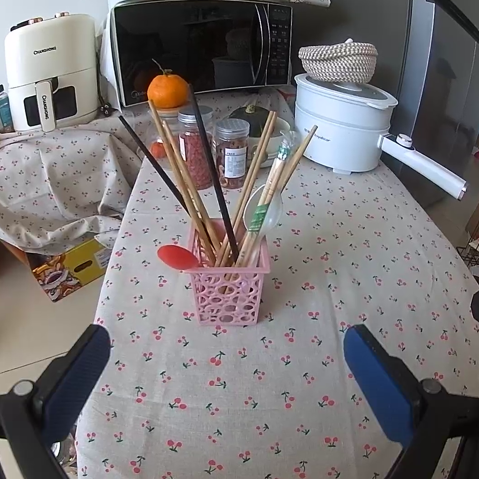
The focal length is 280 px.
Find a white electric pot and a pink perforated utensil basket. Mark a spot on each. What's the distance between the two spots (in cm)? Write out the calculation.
White electric pot: pixel (350, 115), depth: about 45.1 cm
Pink perforated utensil basket: pixel (236, 306), depth: about 28.9 cm
Difference across the image: about 38.6 cm
Depth difference = 45.1 - 28.9 = 16.2 cm
Distance = sqrt(difference across the image^2 + depth difference^2) = sqrt(38.6^2 + 16.2^2) = 41.9 cm
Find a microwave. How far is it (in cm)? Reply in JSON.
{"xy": [219, 41], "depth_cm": 51.8}
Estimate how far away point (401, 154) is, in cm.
45.4
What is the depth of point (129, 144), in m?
0.620
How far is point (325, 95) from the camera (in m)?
0.448
